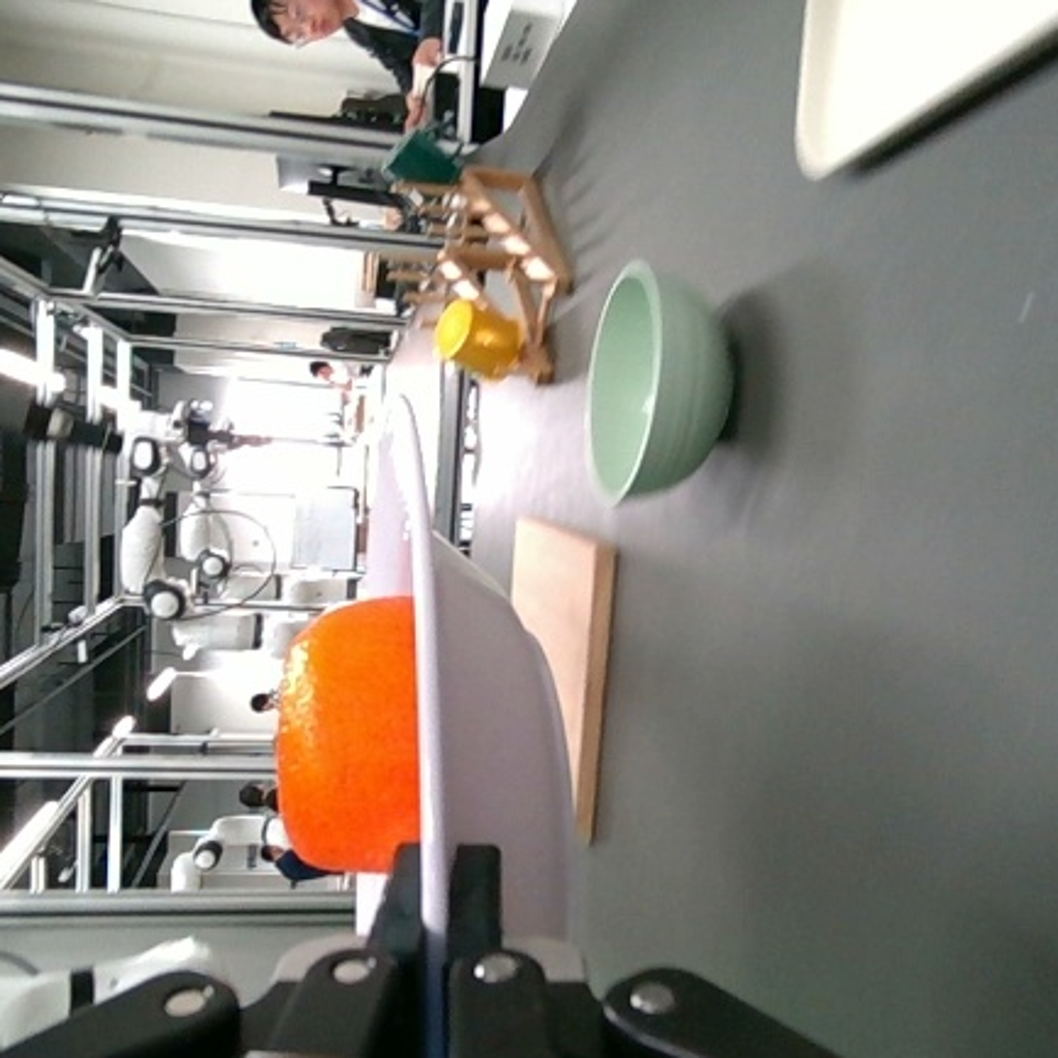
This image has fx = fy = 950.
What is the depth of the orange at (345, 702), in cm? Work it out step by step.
Real span ~ 5.9 cm
Endpoints: (344, 608), (349, 872)
Span in pixels = sqrt((349 - 344)**2 + (872 - 608)**2) = 264 px
Depth = focal length * real span / span in pixels = 950 * 5.9 / 264 = 21.2 cm
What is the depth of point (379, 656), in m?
0.206
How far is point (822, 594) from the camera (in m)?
0.415
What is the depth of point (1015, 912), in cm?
28.8
